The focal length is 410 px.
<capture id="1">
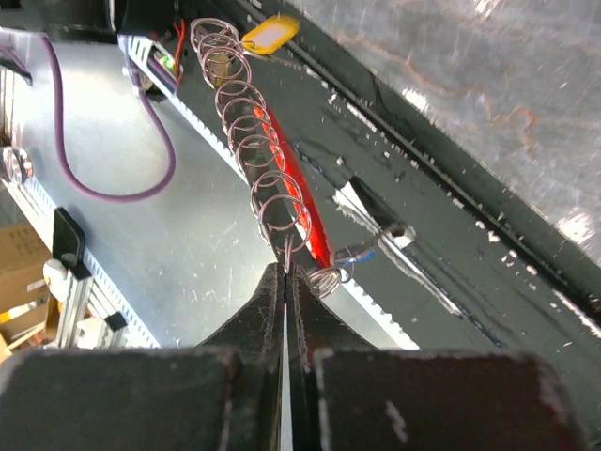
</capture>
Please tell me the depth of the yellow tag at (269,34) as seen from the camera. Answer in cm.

31.5 centimetres

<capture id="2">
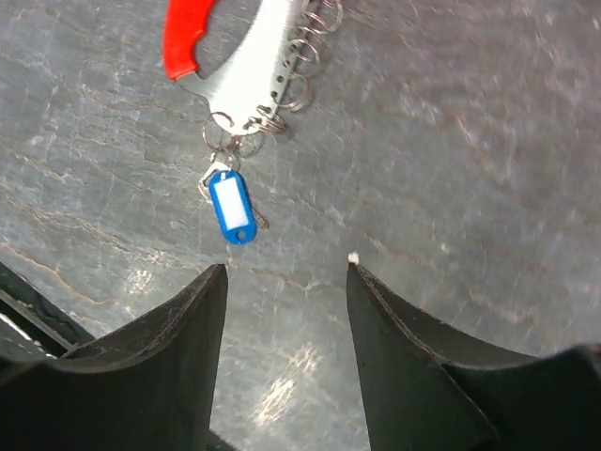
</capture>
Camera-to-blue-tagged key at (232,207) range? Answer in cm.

25.5 centimetres

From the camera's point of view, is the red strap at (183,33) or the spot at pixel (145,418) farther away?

the red strap at (183,33)

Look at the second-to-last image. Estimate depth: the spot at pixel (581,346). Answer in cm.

26.8 centimetres

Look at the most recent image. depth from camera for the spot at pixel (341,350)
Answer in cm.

25.8 centimetres

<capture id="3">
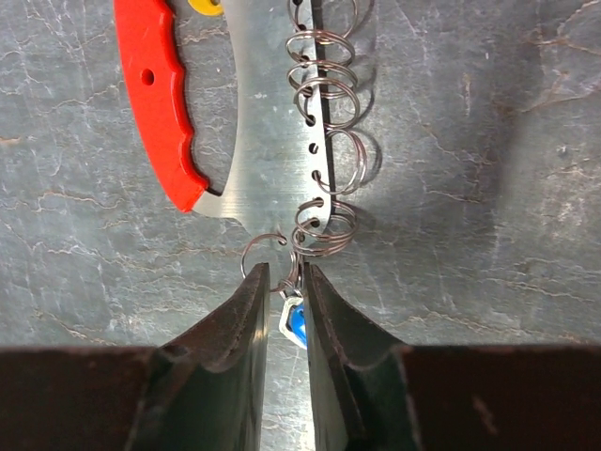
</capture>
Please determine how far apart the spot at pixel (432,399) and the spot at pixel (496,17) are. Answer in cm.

12.2 centimetres

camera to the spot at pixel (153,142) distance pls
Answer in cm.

17.6 centimetres

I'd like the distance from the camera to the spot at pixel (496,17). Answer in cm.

11.8 centimetres

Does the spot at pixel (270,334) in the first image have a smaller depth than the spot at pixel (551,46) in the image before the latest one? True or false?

true

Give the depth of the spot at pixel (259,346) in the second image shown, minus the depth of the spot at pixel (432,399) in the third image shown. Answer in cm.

23.0 centimetres

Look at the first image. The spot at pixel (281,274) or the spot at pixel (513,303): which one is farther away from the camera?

the spot at pixel (513,303)

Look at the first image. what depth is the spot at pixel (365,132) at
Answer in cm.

31.5 centimetres

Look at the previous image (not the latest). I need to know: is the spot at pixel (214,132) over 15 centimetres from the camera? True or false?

true

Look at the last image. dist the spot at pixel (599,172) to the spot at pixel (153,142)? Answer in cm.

16.4 centimetres

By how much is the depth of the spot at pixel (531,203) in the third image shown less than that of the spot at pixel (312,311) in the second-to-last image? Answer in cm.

13.1 centimetres

